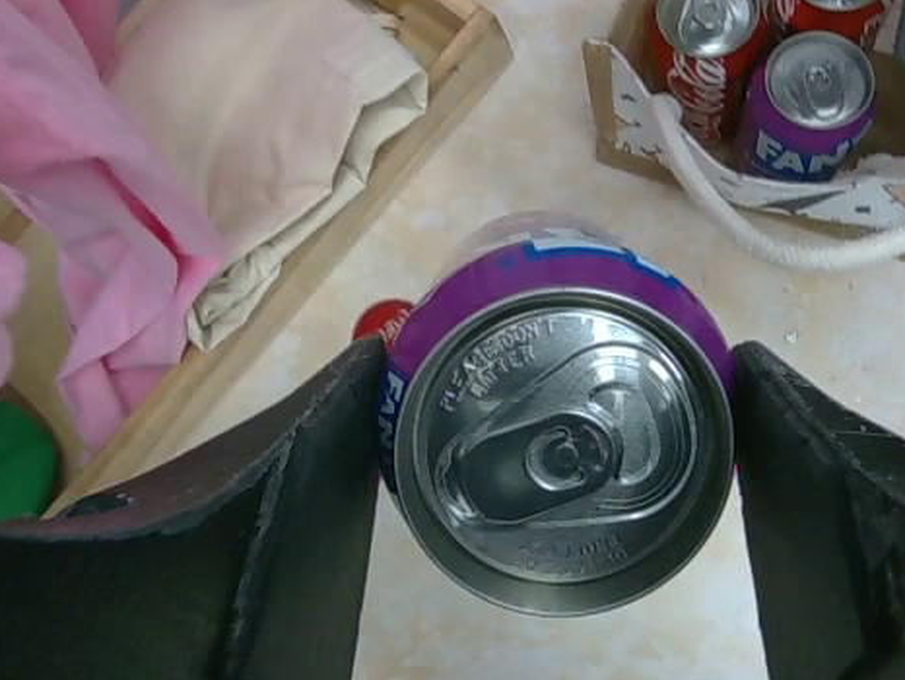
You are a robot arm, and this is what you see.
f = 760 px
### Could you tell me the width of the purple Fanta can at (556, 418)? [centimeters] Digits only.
5.9

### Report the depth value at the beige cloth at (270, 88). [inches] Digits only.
19.1

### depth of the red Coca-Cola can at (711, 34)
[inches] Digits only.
15.7

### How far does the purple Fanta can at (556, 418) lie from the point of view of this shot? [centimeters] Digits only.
11.6

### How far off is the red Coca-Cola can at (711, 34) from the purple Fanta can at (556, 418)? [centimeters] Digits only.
32.9

